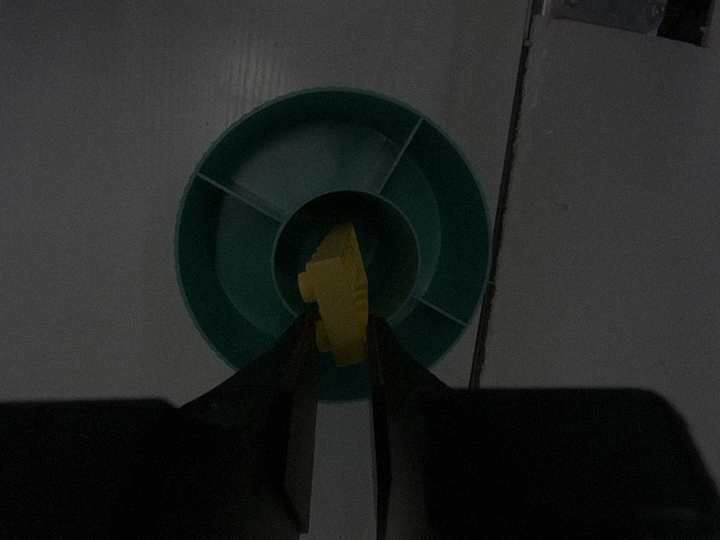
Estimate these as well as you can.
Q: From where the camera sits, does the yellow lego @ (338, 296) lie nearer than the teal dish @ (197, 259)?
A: yep
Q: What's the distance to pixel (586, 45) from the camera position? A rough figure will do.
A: 12 in
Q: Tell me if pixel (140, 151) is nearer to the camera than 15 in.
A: yep
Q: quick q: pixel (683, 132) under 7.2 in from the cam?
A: nope
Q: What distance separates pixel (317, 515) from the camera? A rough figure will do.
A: 4 in
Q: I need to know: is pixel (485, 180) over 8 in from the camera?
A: yep
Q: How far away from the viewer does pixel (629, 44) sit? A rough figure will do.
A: 12 in
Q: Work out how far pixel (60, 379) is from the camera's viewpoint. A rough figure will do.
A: 11 in
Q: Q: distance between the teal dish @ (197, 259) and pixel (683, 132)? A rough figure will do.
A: 14 in
